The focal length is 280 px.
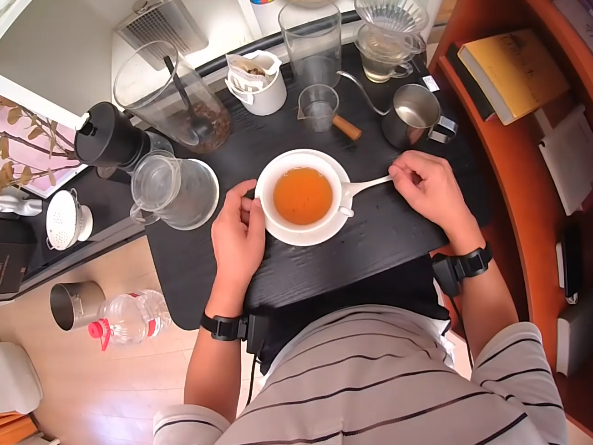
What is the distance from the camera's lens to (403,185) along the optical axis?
368 millimetres

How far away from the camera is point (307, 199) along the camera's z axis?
15.56 inches

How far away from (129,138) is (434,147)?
2.236ft

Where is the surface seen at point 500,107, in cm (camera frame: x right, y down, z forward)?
(39.4, -21.4, 39.4)

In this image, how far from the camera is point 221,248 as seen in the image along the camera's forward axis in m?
0.379

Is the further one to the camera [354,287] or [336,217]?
[354,287]

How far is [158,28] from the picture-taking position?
352mm

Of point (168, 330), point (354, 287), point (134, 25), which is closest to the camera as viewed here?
point (134, 25)

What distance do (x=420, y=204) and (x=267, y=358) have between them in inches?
16.62

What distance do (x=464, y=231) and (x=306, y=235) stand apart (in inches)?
9.25

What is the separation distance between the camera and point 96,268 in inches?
49.95

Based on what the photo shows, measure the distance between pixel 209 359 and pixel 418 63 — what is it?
609 mm

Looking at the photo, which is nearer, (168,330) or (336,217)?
(336,217)

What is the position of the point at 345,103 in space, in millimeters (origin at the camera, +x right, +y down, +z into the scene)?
(85, -201, 439)

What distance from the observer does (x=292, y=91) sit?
44.8cm

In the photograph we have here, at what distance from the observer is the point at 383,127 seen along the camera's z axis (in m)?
0.415

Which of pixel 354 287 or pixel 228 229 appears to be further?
pixel 354 287

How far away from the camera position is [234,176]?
459mm

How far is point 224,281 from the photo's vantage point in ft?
1.248

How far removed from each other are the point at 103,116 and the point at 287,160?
26.8cm

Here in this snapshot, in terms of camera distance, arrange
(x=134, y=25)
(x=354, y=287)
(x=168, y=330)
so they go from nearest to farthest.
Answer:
(x=134, y=25)
(x=354, y=287)
(x=168, y=330)

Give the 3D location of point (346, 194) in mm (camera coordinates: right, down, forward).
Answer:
(74, -41, 407)

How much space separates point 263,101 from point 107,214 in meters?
0.841
